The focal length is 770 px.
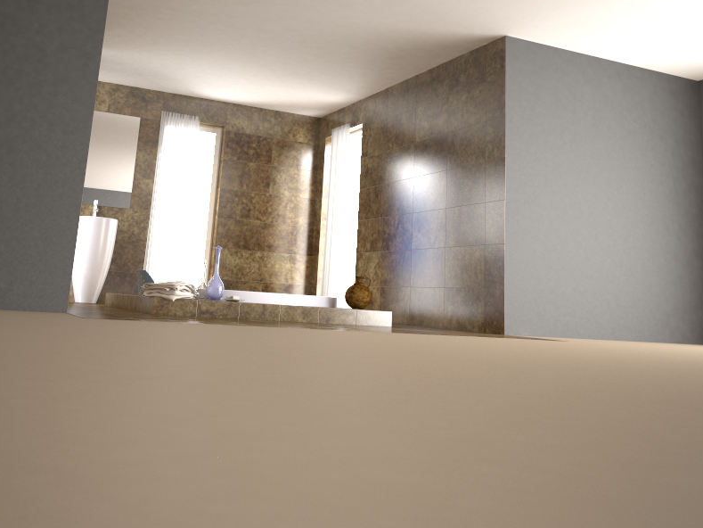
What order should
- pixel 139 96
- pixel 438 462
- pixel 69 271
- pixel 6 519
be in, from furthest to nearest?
1. pixel 139 96
2. pixel 69 271
3. pixel 438 462
4. pixel 6 519

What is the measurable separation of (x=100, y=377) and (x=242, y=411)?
436 millimetres

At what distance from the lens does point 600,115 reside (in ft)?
22.7

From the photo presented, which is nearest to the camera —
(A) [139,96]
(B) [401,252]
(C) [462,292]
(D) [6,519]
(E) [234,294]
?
(D) [6,519]

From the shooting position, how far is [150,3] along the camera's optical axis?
607 centimetres

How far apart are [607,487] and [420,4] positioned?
5503mm

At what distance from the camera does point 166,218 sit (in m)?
8.91

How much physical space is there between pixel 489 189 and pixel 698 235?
2.25 meters

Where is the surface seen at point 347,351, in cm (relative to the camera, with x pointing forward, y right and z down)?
(280, -1, 30)

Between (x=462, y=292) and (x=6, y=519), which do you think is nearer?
(x=6, y=519)

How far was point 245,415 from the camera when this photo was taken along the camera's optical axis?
1.15 meters

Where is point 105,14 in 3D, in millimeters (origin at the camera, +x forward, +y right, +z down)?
(4937, -1664, -1663)

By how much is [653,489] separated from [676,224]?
7006 millimetres

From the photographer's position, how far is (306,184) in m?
9.77

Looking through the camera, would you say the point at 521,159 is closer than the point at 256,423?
No

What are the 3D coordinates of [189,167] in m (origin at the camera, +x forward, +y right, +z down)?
(9.07, -1.93, -1.14)

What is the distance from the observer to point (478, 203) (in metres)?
6.73

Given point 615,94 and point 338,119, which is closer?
point 615,94

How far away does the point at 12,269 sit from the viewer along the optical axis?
4696mm

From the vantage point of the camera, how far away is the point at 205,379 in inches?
62.3

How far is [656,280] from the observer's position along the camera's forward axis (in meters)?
7.13

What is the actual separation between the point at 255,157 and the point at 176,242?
142 centimetres

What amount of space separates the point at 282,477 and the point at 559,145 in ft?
20.8
